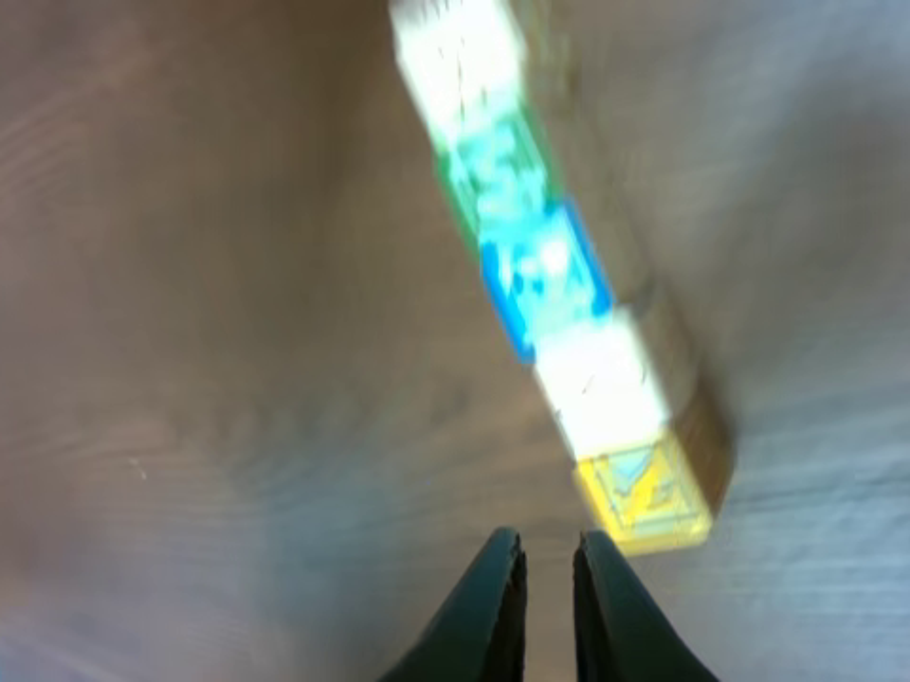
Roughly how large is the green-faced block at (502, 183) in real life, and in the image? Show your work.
True size ~ 2.5 cm
Edge pixels: (474, 132), (522, 218)
Size in the image = sqrt((522 - 474)**2 + (218 - 132)**2) = 98 px
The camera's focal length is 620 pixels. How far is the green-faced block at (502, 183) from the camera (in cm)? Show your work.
Distance from the camera = focal length * true size / size in the image = 620 * 2.5 / 98 = 15.8 cm
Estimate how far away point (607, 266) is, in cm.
15.7
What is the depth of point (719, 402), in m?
0.18
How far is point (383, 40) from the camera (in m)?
0.19
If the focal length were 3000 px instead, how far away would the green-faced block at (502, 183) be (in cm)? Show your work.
Distance from the camera = focal length * true size / size in the image = 3000 * 2.5 / 98 = 76.5 cm
